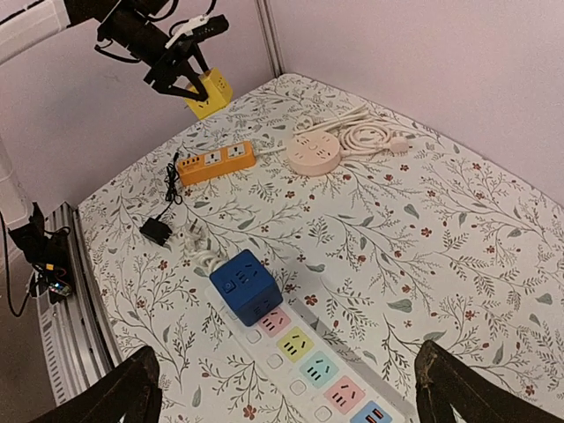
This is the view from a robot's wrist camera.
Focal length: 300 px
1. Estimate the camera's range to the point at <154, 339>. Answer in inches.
15.3 in
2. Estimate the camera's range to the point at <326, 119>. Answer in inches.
23.6 in
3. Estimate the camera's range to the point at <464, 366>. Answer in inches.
2.7 in
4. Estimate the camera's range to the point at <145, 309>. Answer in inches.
16.7 in
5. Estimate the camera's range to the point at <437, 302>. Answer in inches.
13.7 in
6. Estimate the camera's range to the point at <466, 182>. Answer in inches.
18.1 in
